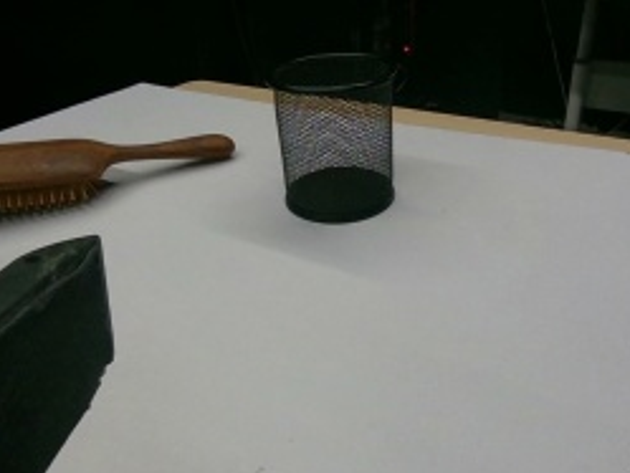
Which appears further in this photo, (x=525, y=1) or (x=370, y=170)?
(x=525, y=1)

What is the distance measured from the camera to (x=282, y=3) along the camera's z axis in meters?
1.694

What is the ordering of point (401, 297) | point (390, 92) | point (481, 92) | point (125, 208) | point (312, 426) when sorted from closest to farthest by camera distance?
point (312, 426) → point (401, 297) → point (390, 92) → point (125, 208) → point (481, 92)

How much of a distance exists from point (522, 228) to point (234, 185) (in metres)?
0.226

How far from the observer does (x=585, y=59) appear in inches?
59.65

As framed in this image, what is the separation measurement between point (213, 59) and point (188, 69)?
0.274 feet

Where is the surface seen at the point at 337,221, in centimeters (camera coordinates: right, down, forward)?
(1.6, -1.1, 38.6)

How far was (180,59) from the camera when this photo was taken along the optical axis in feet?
5.435

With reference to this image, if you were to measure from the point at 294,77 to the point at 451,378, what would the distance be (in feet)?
0.767

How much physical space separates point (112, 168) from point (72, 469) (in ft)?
1.061

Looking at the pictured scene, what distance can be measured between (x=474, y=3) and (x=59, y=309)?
202.3 cm

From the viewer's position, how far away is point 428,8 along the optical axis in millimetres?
1968

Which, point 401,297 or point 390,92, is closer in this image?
point 401,297

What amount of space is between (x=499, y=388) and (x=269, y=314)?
12.6 cm

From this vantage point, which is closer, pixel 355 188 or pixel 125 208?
pixel 355 188

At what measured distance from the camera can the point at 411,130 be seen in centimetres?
52.8

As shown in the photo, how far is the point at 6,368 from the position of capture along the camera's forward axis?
0.063m

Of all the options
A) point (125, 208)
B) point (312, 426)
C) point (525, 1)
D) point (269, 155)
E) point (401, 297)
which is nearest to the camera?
point (312, 426)

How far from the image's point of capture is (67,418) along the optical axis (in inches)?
2.98

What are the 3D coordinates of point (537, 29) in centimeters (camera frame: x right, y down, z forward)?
(73.7, -68.8, 177.9)

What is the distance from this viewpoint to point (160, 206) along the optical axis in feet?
1.411

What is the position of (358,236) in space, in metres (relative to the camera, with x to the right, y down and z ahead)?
(0.029, 0.000, 0.369)

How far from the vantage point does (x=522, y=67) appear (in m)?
1.856
